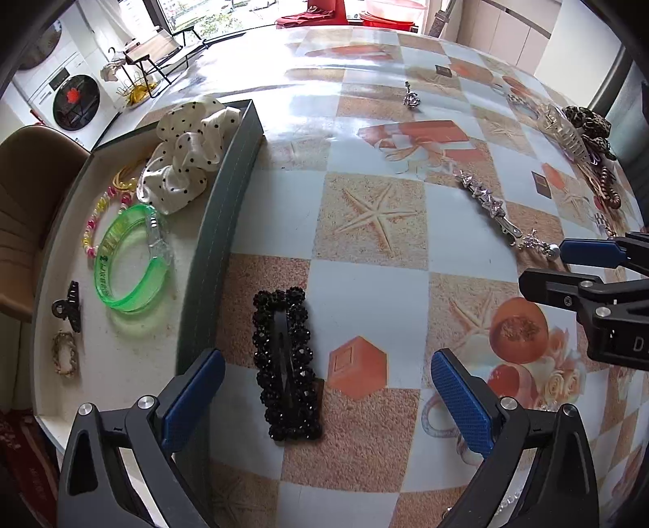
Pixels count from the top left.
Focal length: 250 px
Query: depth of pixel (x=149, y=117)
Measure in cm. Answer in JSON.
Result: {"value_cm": 21.2}
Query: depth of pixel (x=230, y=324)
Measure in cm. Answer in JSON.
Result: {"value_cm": 13.2}
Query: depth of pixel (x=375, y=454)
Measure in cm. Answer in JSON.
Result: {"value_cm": 10.6}
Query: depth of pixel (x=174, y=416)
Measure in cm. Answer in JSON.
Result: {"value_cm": 6.1}
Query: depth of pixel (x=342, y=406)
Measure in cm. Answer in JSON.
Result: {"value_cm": 11.6}
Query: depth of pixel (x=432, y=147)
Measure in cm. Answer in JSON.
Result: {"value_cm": 16.1}
